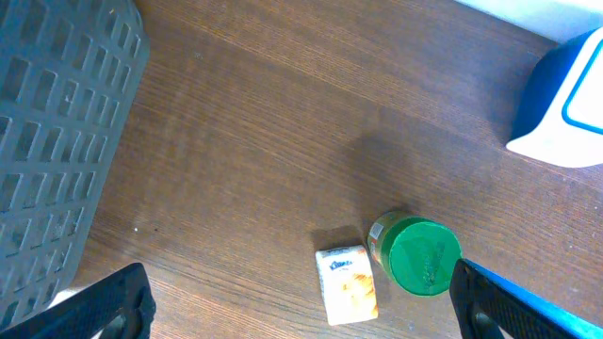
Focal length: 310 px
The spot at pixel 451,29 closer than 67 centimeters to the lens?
yes
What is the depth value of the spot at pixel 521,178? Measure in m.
0.357 meters
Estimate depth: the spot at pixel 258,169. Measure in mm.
350 millimeters
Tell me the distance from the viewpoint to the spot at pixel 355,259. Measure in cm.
32.8 centimeters
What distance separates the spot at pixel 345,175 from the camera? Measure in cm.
35.2 centimeters
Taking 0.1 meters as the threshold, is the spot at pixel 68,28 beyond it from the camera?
yes
